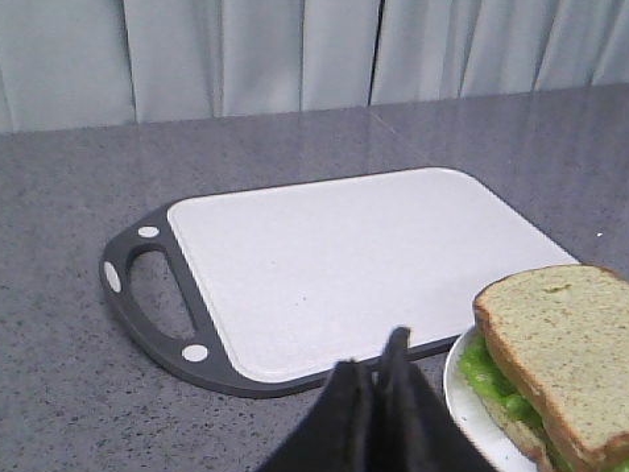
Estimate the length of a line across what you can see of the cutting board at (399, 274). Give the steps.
Actual size ≈ 35.9 cm
Edges: (113, 312), (567, 253)
Apparent size = sqrt((567 - 113)^2 + (312 - 253)^2) = 458 px
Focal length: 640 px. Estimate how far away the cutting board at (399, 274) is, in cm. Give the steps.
Distance from the camera = focal length * actual size / apparent size = 640 * 35.9 / 458 = 50.2 cm
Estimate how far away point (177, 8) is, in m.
0.646
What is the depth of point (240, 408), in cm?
37.9
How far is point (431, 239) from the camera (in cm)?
55.0
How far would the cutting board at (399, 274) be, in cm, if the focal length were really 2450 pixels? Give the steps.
Distance from the camera = focal length * actual size / apparent size = 2450 * 35.9 / 458 = 192.0 cm
